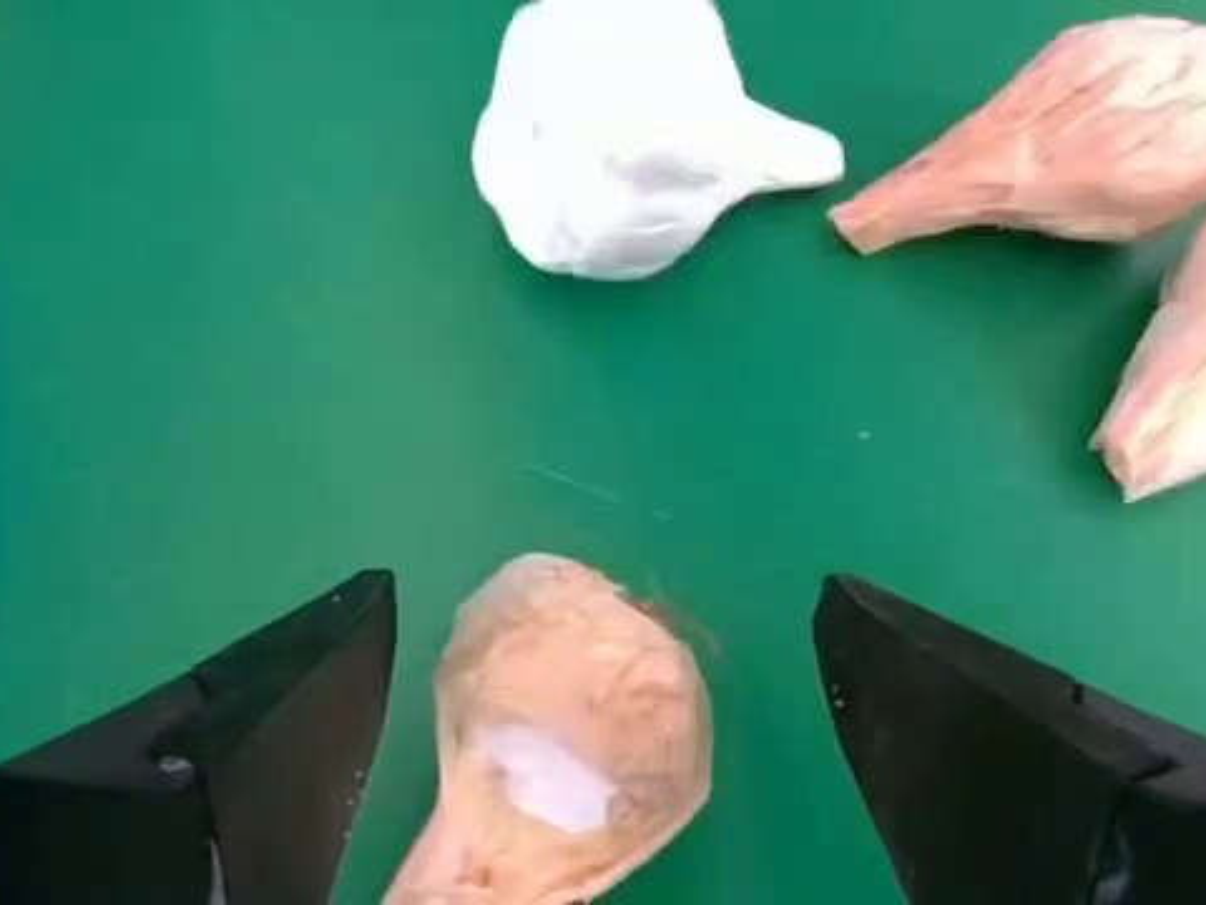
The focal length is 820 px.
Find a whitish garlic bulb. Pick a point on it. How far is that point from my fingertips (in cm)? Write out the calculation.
Where the fingertips would meet: at (616, 603), depth: about 11.0 cm
Whitish garlic bulb: at (1121, 129), depth: about 14.2 cm
Ahead = object depth - fingertip depth = 14.2 - 11.0 = 3.2 cm
Right of the fingertips: about 9.3 cm
Down from the fingertips: about -7.8 cm
Straight-line distance = sqrt(ahead^2 + right^2 + down^2) = sqrt(3.2^2 + 9.3^2 + (-7.8)^2) = 12.6 cm
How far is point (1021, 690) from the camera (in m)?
0.069
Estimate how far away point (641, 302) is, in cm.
17.0
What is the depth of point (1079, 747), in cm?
6.0
